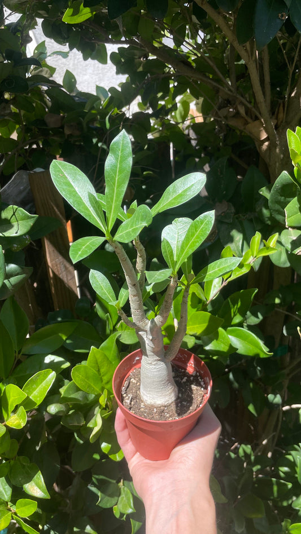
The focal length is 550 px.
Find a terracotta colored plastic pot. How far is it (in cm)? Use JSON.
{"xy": [159, 431], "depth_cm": 62.0}
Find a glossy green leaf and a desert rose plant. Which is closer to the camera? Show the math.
Glossy green leaf: pixel (117, 176), depth ≈ 50.0 cm
Desert rose plant: pixel (138, 273), depth ≈ 58.0 cm
Comparison: 50.0 < 58.0
Closer to the camera: glossy green leaf
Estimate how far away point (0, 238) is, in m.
0.665
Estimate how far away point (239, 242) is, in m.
0.745
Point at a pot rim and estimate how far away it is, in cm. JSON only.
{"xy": [134, 366], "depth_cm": 71.0}
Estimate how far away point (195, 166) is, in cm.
97.5
